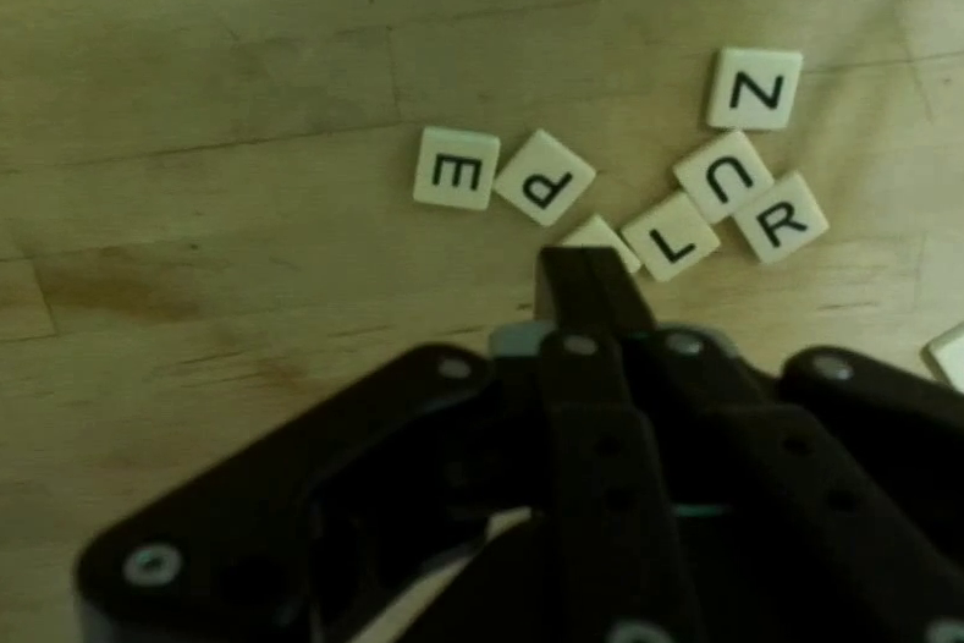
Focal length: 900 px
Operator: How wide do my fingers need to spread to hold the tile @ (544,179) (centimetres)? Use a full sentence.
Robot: The tile @ (544,179) measures 1.9cm across.
